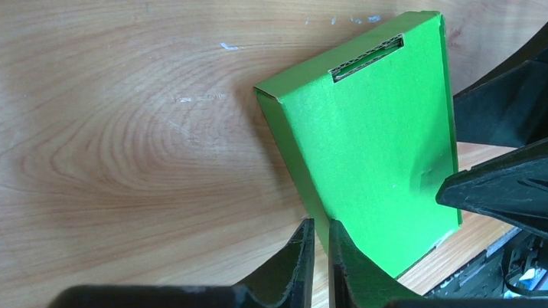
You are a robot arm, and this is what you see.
Straight-line distance, gripper fingertips to the box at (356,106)? Answer in m. ~0.054 metres
